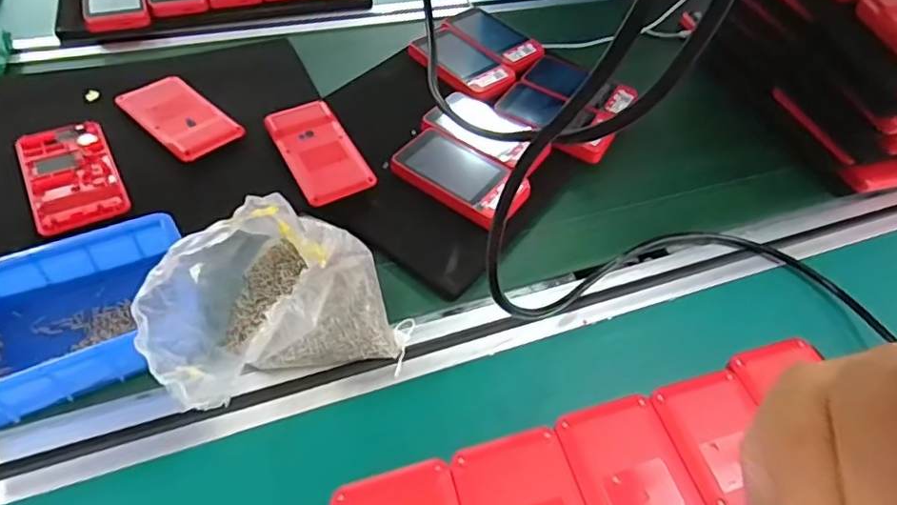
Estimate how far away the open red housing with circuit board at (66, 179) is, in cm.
47.3
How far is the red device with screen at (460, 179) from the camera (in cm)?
51.7
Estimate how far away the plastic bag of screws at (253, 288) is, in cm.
38.0
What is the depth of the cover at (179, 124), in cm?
53.6
